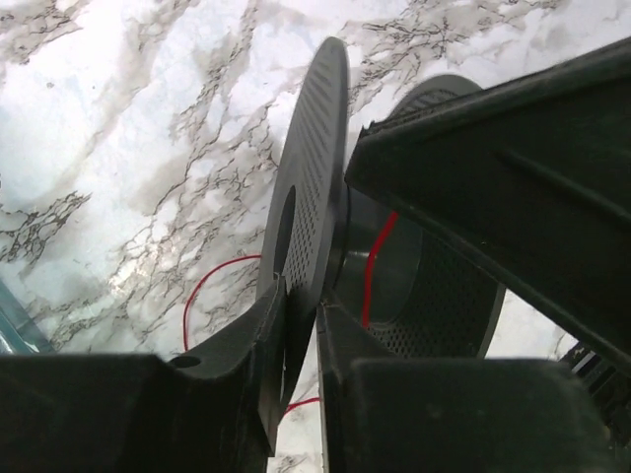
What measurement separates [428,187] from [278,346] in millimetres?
61

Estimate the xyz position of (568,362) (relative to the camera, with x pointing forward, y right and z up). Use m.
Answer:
(0.382, 0.250, -0.121)

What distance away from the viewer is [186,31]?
0.955ft

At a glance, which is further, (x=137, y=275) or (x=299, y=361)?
(x=137, y=275)

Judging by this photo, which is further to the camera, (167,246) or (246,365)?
(167,246)

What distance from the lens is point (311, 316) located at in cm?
12.0

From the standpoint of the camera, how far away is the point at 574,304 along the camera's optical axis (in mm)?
79

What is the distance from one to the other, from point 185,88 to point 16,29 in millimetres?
116

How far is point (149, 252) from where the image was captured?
291mm

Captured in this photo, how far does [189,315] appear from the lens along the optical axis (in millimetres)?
299

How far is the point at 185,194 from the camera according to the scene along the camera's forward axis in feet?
0.969

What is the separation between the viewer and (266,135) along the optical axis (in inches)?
12.10

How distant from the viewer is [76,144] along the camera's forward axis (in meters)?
0.277

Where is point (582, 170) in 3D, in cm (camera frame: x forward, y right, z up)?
(7.2, 5.0, 1.3)

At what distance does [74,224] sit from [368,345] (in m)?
0.272

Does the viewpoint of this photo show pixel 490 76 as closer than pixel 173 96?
No

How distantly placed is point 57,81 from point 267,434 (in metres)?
0.298
